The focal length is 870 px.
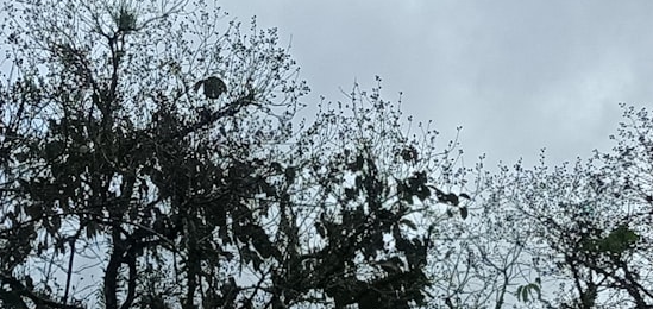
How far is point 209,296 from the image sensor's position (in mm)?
8218

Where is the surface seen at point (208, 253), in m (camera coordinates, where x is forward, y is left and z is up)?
(8.33, 1.14, -0.96)

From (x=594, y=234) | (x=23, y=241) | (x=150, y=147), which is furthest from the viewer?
(x=594, y=234)

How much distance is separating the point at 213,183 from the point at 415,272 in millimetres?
2205

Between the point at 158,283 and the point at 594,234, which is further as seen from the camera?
the point at 594,234

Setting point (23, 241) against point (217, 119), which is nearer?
point (23, 241)

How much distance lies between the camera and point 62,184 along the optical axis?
26.7ft

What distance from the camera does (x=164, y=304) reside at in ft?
27.5

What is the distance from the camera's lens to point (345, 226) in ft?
28.4

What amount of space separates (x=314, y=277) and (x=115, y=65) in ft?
11.2

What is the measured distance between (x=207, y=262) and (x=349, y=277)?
138cm

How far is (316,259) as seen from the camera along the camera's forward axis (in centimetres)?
845

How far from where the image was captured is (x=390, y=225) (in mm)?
8737

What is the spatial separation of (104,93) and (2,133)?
155 centimetres

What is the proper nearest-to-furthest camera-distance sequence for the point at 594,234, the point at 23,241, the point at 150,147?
the point at 23,241, the point at 150,147, the point at 594,234

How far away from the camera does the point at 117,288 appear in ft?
31.0

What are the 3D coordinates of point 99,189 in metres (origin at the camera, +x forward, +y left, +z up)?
(8.50, 2.26, -0.35)

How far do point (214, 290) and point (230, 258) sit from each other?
0.37 m

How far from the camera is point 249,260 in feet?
27.8

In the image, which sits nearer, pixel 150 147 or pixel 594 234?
pixel 150 147

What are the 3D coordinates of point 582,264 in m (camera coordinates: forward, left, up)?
(10.98, -3.11, -1.34)

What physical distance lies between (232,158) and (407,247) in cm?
209

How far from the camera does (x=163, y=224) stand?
8.72 m
